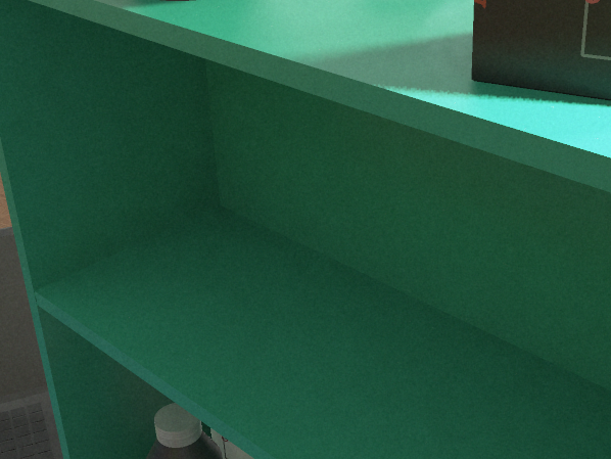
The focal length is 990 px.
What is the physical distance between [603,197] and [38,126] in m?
0.33

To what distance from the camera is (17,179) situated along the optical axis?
0.59 meters

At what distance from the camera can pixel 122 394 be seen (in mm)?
712

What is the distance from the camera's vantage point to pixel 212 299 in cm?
61.1

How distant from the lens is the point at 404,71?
0.35m

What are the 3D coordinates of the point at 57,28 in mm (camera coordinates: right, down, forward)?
(-145, -118, 581)

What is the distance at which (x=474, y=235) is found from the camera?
0.55 meters

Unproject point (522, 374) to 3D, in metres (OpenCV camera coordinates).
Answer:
(0.116, 0.077, 0.531)

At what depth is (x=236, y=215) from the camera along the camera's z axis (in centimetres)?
70.6

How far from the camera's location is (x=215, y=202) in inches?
28.17

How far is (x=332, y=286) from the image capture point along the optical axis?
61.6 centimetres

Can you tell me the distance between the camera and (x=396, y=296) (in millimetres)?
603

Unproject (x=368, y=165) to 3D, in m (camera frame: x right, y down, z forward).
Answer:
(0.037, -0.038, 0.587)
